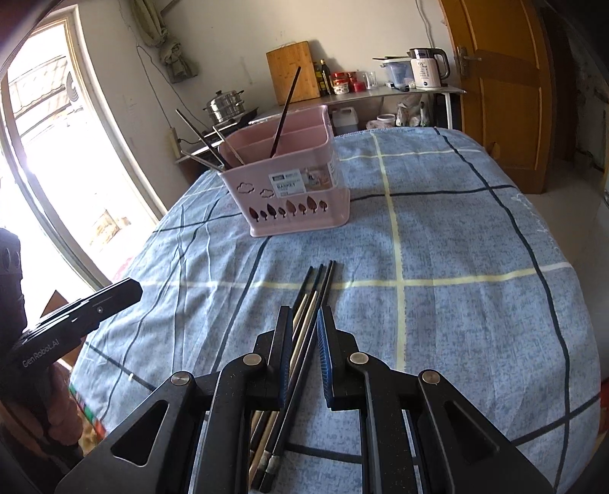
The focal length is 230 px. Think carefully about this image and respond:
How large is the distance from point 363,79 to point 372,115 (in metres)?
0.274

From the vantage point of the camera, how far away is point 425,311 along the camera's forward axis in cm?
17.9

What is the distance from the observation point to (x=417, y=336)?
0.548 ft

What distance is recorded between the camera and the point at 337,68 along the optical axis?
1.182 meters

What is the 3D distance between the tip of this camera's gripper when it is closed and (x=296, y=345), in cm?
8.1

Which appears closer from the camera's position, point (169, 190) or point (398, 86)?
point (398, 86)

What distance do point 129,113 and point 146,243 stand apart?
1234mm

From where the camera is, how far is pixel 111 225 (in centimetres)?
306.4

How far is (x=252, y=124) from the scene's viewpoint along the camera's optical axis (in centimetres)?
116.4

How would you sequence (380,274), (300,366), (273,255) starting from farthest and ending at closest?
1. (273,255)
2. (380,274)
3. (300,366)

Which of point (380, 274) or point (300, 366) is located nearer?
point (300, 366)

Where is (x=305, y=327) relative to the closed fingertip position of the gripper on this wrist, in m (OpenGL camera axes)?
(0.001, -0.029, -0.078)

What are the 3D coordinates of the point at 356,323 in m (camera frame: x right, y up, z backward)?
(0.046, -0.060, -0.195)

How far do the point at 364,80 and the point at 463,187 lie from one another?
141.0cm

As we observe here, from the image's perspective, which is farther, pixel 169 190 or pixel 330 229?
pixel 169 190

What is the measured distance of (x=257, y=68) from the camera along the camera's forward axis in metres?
1.263

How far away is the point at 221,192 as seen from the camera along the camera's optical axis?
1.707 feet

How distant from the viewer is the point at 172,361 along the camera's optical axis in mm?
219

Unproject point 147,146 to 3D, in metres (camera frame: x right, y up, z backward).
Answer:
(-1.008, 0.706, -1.149)

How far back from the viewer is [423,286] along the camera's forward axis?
0.196 m

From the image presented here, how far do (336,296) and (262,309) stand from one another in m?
0.078

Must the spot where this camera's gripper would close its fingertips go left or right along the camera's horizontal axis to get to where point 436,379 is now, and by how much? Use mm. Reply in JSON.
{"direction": "right", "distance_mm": 45}

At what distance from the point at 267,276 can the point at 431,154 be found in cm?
37.3

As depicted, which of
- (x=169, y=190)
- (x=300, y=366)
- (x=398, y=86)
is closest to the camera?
(x=300, y=366)

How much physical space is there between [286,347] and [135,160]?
158.0 centimetres

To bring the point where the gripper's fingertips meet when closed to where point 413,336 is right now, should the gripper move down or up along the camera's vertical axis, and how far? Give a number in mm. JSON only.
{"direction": "down", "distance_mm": 30}

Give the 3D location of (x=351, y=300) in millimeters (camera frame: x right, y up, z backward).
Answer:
(45, -42, -213)
